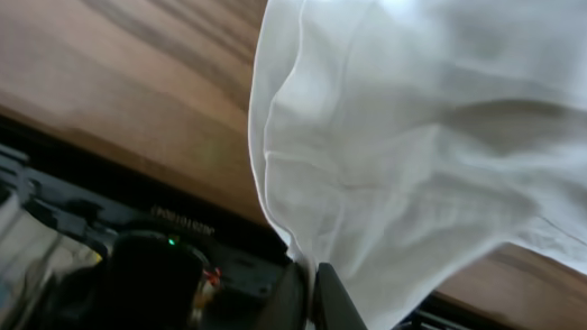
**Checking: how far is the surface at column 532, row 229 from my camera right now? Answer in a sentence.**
In camera coordinates, the surface at column 532, row 229 has a depth of 0.227 metres.

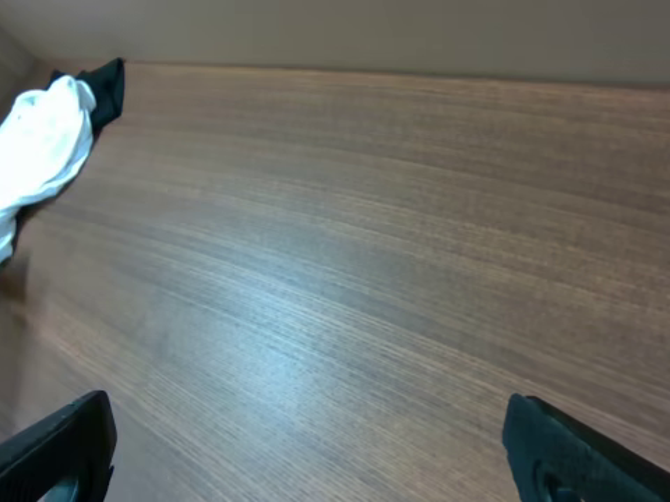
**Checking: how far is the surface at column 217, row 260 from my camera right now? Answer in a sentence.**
In camera coordinates, the surface at column 217, row 260 has a depth of 0.412 metres.

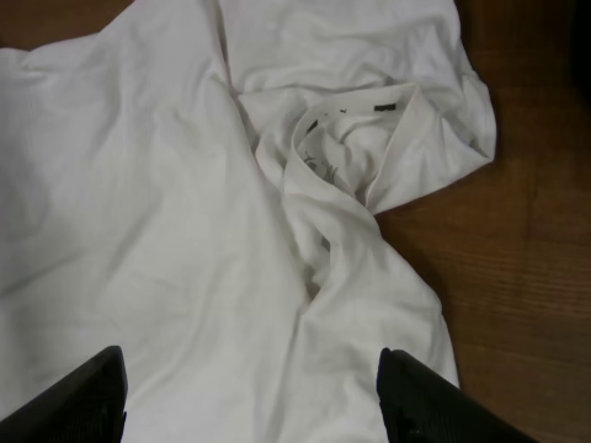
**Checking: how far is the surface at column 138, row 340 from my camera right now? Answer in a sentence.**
In camera coordinates, the surface at column 138, row 340 has a depth of 0.323 metres.

